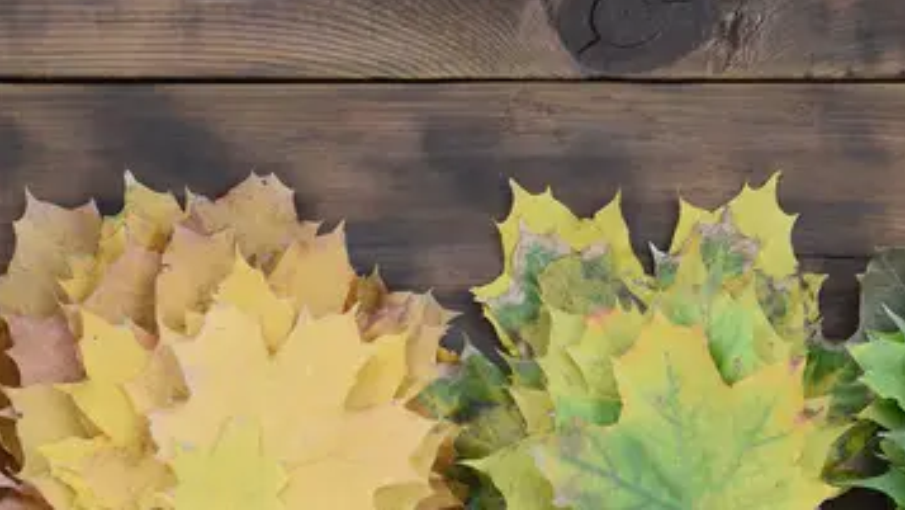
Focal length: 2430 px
<question>Tell me how far into the scene the yellow maple leaf at (254, 216) sits, measured from the camera. Measure in centimetres. Digits only.</question>
<answer>93.8</answer>
<question>Can you tell how far the knot in wood at (637, 13) is from the camera in centimetres? Digits only.</question>
<answer>95.6</answer>
<question>How far from the camera would you say the orange-tinged leaf at (44, 255) is in centimetres? Digits only.</question>
<answer>93.5</answer>
